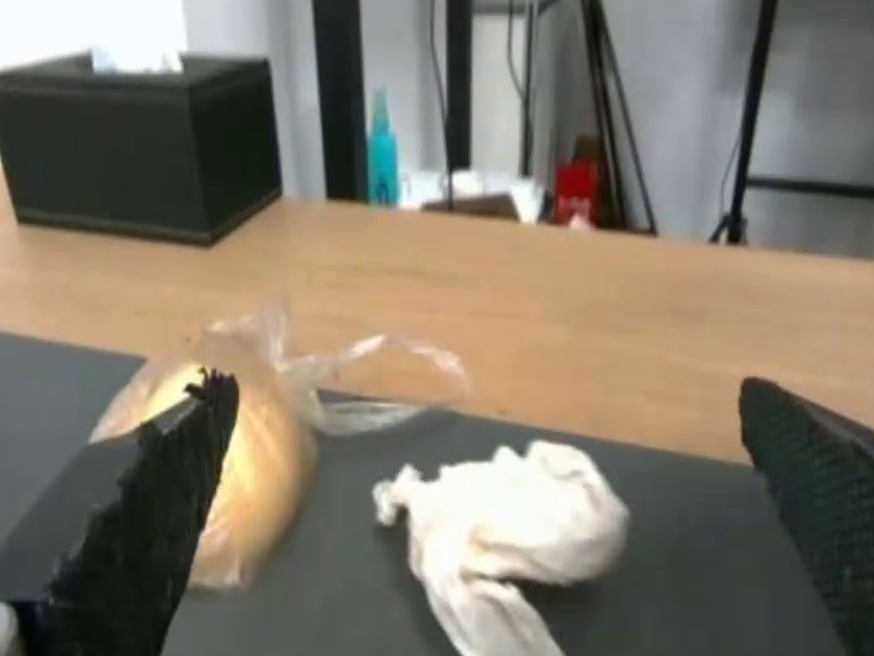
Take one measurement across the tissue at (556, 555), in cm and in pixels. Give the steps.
True size ≈ 7.2 cm
Opposite edges: (439, 624), (628, 514)
Size in pixels = √((628 − 439)² + (624 − 514)²) = 219 px
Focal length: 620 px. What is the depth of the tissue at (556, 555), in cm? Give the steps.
Depth = focal length × true size / size in pixels = 620 × 7.2 / 219 = 20.4 cm
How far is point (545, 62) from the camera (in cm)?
176.9
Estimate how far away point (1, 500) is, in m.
0.272
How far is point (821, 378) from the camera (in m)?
0.343
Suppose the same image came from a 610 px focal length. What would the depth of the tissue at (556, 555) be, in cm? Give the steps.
Depth = focal length × true size / size in pixels = 610 × 7.2 / 219 = 20.1 cm
